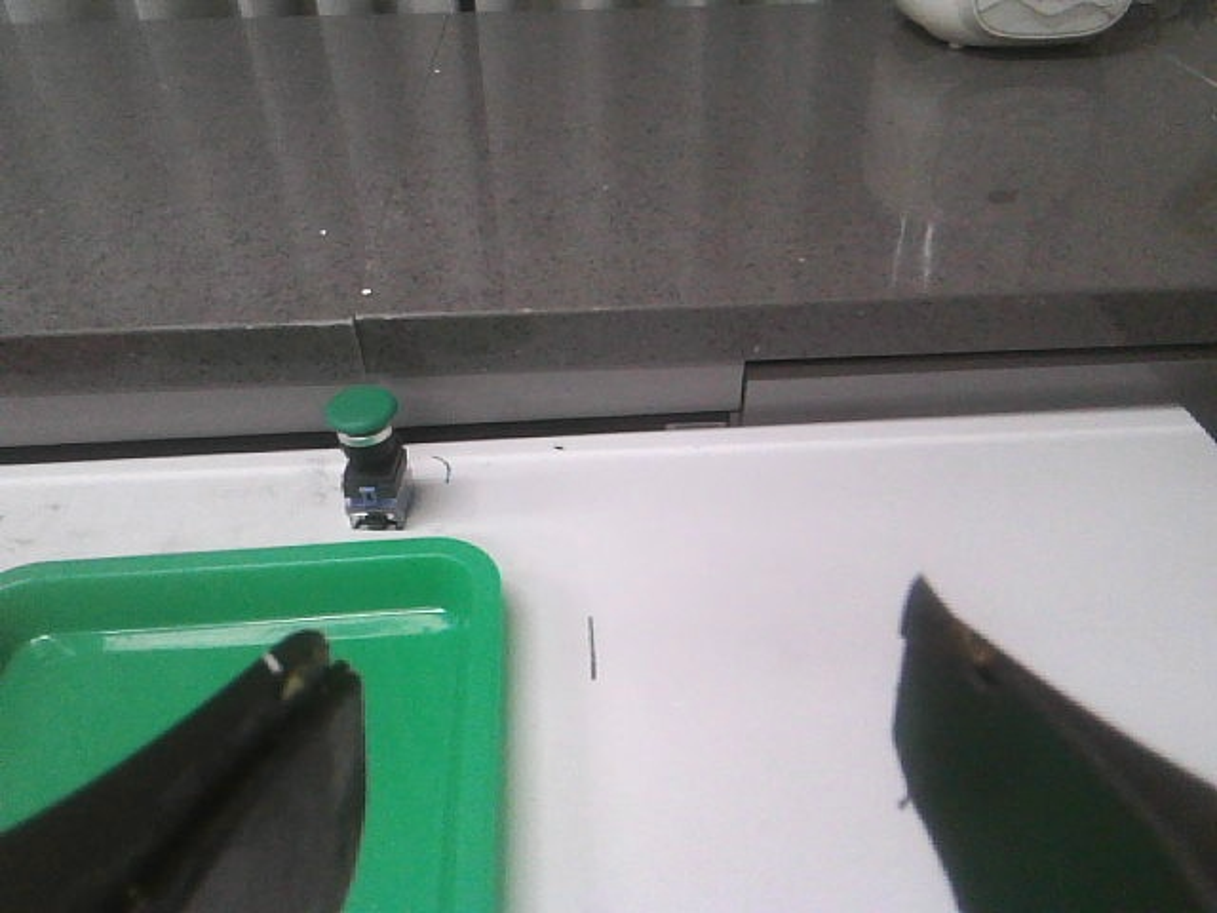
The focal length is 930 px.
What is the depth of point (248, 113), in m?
0.785
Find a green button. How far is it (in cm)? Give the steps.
Position in the image: (362, 409)
Edges: (326, 410), (396, 410)
Span in the image = 396 - 326 = 70 px
True span: about 3.7 cm
Distance = focal length * true span / span in the image = 930 * 3.7 / 70 = 49.2 cm
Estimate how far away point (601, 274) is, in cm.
56.3
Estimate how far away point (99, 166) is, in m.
0.703
